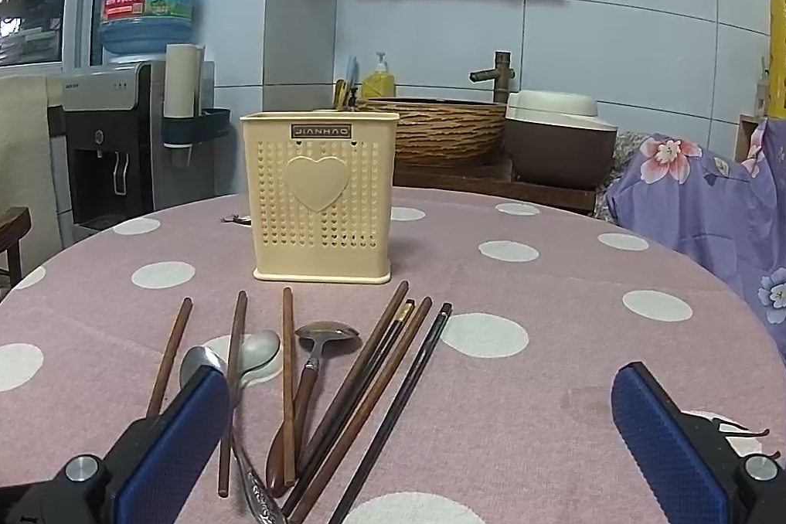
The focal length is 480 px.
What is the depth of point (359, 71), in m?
1.419
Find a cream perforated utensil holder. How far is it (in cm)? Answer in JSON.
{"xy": [318, 209], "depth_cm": 41.6}
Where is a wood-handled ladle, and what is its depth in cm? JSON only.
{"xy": [315, 361], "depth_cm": 28.6}
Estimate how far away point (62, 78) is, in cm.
90.3
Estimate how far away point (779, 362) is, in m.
0.300
